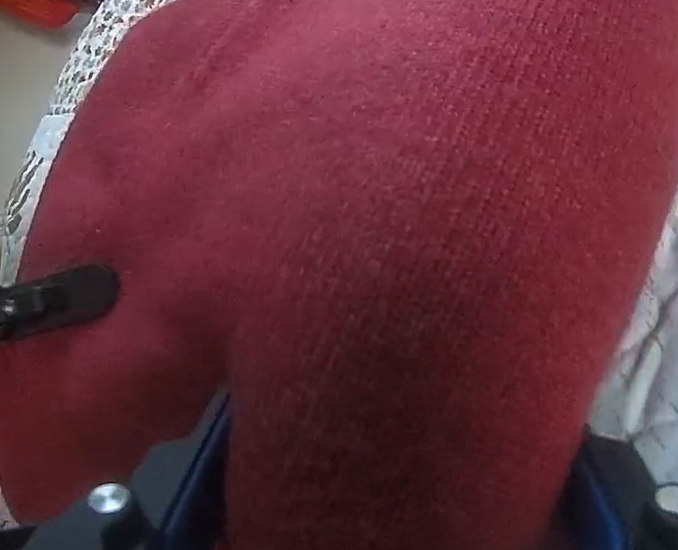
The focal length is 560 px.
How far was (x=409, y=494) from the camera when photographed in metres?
0.076

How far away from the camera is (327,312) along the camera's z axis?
0.258ft

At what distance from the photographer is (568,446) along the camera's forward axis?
8.3cm

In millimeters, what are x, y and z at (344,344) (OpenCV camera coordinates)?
(1, 10, 77)

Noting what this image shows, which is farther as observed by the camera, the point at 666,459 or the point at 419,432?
the point at 666,459

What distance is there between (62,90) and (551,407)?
0.537m

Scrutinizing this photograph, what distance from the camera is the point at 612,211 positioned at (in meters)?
0.078

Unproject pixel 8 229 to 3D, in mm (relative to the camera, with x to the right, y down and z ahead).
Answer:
(-270, -35, 391)

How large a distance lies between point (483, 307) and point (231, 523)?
5.6 cm

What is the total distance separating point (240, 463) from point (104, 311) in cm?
10.2

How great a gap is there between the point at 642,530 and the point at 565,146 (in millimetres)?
61

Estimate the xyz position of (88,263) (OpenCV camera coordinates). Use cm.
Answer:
(-8.4, -0.3, 17.1)

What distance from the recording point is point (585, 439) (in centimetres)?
9.2

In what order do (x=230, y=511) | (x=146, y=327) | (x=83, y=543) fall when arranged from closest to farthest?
(x=83, y=543)
(x=230, y=511)
(x=146, y=327)

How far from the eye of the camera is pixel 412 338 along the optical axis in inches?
2.95

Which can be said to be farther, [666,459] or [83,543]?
[666,459]

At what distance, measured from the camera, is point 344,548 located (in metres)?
0.076

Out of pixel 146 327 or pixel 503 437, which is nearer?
pixel 503 437

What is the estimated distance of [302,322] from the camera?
0.264 feet

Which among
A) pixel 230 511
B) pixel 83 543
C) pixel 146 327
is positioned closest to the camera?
pixel 83 543

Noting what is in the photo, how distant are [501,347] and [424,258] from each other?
0.017m

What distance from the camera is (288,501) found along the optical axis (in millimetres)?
79
